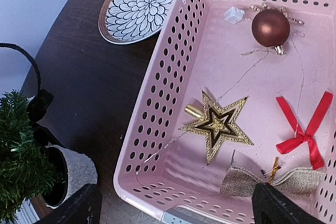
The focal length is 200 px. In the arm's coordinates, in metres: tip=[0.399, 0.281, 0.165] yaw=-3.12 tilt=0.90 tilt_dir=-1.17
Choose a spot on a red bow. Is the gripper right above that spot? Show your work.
Red bow: at (305, 138)
Going straight down, the gripper lands at: (230, 181)
Gap right in the image ≈ 0.089 m
Gap up in the image ≈ 0.036 m
Image right, in the arm's axes = (cos(yaw), sin(yaw)) = (cos(-3.12), sin(-3.12)) = (-1.000, -0.022)
Image up, in the arm's axes = (-sin(yaw), cos(yaw)) = (0.022, -1.000)
Move = gap right × image right + gap up × image up = 0.089 × (-1.000, -0.022) + 0.036 × (0.022, -1.000) = (-0.088, -0.038) m
New position = tip + move = (0.399, 0.281) + (-0.088, -0.038) = (0.311, 0.243) m
Distance to move = √((-0.088)² + (-0.038)²) = 0.096 m
Lined up (within 0.02 m)? 0.096 ≥ 0.02, so no
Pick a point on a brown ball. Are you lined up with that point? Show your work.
Brown ball: at (271, 27)
Going straight down, the gripper lands at: (230, 181)
Gap right in the image ≈ 0.074 m
Gap up in the image ≈ 0.159 m
Image right, in the arm's axes = (cos(yaw), sin(yaw)) = (cos(-3.12), sin(-3.12)) = (-1.000, -0.022)
Image up, in the arm's axes = (-sin(yaw), cos(yaw)) = (0.022, -1.000)
Move = gap right × image right + gap up × image up = 0.074 × (-1.000, -0.022) + 0.159 × (0.022, -1.000) = (-0.071, -0.161) m
New position = tip + move = (0.399, 0.281) + (-0.071, -0.161) = (0.328, 0.120) m
Distance to move = √((-0.071)² + (-0.161)²) = 0.176 m
Lined up (within 0.02 m)? 0.176 ≥ 0.02, so no
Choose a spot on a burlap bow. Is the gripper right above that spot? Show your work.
Burlap bow: at (279, 179)
Going straight down, the gripper lands at: (230, 181)
Gap right in the image ≈ 0.054 m
Gap up in the image ≈ -0.005 m
Image right, in the arm's axes = (cos(yaw), sin(yaw)) = (cos(-3.12), sin(-3.12)) = (-1.000, -0.022)
Image up, in the arm's axes = (-sin(yaw), cos(yaw)) = (0.022, -1.000)
Move = gap right × image right + gap up × image up = 0.054 × (-1.000, -0.022) + (-0.005) × (0.022, -1.000) = (-0.054, 0.004) m
New position = tip + move = (0.399, 0.281) + (-0.054, 0.004) = (0.345, 0.285) m
Distance to move = √((-0.054)² + 0.004²) = 0.054 m
Lined up (within 0.02 m)? 0.054 ≥ 0.02, so no
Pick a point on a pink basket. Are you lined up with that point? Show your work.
Pink basket: at (164, 85)
Going straight down, the gripper lands at: (230, 181)
Gap right in the image ≈ -0.059 m
Gap up in the image ≈ 0.112 m
Image right, in the arm's axes = (cos(yaw), sin(yaw)) = (cos(-3.12), sin(-3.12)) = (-1.000, -0.022)
Image up, in the arm's axes = (-sin(yaw), cos(yaw)) = (0.022, -1.000)
Move = gap right × image right + gap up × image up = -0.059 × (-1.000, -0.022) + 0.112 × (0.022, -1.000) = (0.061, -0.111) m
New position = tip + move = (0.399, 0.281) + (0.061, -0.111) = (0.460, 0.170) m
Distance to move = √(0.061² + (-0.111)²) = 0.127 m
Lined up (within 0.02 m)? 0.127 ≥ 0.02, so no
